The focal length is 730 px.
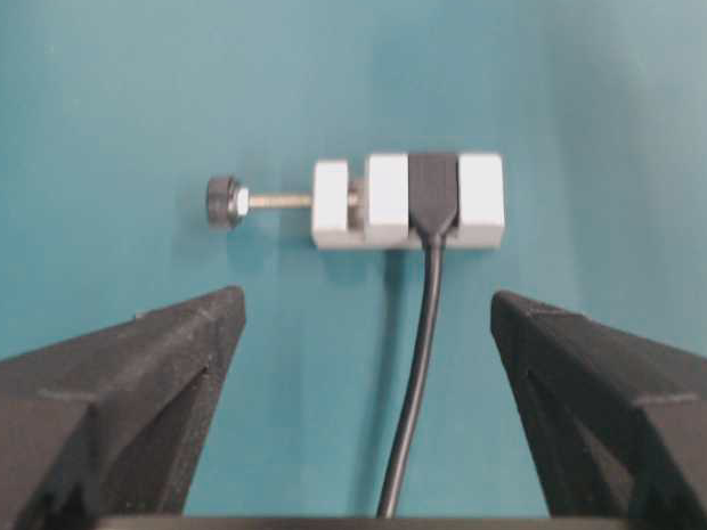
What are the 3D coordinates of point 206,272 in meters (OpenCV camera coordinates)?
(-0.054, 0.003, 0.267)

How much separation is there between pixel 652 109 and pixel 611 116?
0.02 metres

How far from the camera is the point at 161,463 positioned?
127mm

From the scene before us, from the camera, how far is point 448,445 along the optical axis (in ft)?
0.79

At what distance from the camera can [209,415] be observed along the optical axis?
0.14 m

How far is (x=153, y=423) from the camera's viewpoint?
0.13 meters

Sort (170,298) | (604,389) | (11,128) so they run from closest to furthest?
1. (604,389)
2. (170,298)
3. (11,128)

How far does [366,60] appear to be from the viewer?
11.55 inches

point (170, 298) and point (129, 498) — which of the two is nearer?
point (129, 498)

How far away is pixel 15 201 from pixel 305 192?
0.12 m

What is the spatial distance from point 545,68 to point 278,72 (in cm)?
10.7

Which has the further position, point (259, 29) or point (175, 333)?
point (259, 29)

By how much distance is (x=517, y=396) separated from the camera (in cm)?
14.5

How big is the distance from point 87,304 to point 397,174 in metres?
0.12

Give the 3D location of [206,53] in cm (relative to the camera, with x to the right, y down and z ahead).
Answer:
(-6.1, -8.8, 30.1)

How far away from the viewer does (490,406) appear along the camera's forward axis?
0.24 m

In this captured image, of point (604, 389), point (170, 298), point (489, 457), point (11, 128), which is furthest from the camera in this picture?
point (11, 128)

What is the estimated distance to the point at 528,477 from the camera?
23.5cm

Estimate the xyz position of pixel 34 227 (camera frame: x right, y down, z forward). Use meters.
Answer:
(-0.124, -0.015, 0.279)

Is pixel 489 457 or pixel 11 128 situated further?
pixel 11 128

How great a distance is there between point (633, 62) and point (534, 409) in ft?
0.64

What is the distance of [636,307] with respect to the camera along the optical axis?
0.825 ft
